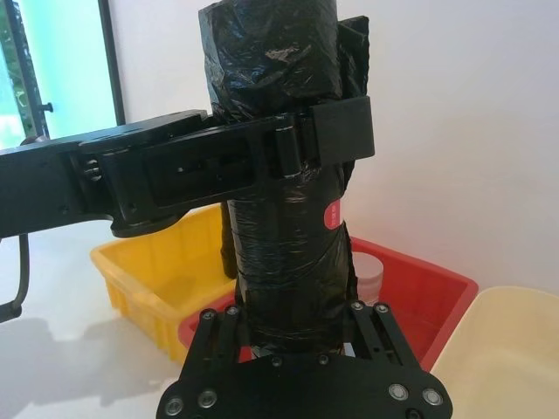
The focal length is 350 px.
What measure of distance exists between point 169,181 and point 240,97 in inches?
1.39

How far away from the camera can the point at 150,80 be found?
0.75 meters

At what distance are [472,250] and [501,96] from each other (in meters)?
0.17

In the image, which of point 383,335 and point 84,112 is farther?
point 84,112

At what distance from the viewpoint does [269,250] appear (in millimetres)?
124

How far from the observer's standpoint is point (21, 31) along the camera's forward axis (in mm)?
1320

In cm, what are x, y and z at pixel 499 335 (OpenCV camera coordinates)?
(21.5, 12.2, 33.0)

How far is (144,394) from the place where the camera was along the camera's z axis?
0.30 m

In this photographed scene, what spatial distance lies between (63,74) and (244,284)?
130.6 cm

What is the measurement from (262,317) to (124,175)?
79 mm

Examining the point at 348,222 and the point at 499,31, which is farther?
the point at 348,222

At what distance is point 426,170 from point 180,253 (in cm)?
33.8

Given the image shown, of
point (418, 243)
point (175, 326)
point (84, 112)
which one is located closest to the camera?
point (175, 326)

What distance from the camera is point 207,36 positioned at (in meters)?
0.11

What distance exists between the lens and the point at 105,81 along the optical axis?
3.012 feet

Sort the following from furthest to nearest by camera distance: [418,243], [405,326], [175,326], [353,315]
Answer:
[418,243] > [405,326] > [175,326] > [353,315]

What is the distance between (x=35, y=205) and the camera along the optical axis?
0.10m

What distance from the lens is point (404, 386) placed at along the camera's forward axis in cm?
10.2

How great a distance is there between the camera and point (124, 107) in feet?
2.87

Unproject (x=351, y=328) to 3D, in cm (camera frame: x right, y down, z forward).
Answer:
(3.1, 5.0, 14.3)

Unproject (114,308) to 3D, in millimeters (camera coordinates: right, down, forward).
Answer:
(-192, 117, 405)

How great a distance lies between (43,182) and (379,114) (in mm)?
380

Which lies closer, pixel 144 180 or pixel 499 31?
pixel 144 180
